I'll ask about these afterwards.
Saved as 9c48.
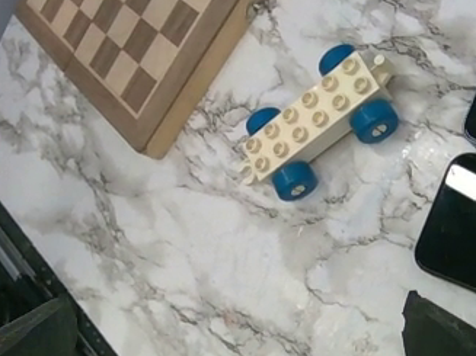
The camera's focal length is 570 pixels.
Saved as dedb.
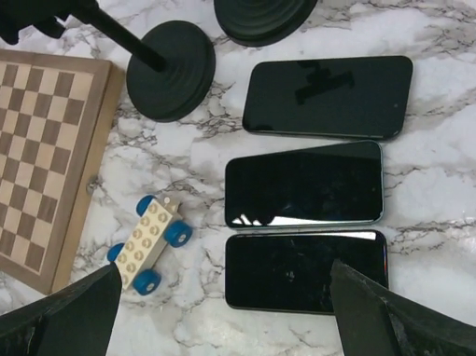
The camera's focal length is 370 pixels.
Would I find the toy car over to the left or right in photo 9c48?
right
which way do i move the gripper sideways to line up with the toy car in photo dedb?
left
